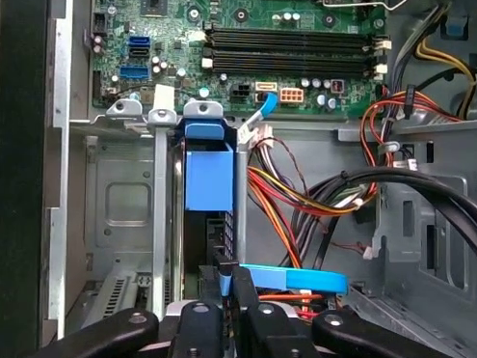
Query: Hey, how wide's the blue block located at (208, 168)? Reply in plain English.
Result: The true width of the blue block located at (208, 168) is 0.8in.
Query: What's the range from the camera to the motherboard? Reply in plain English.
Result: The distance between the lens and the motherboard is 12.4in.
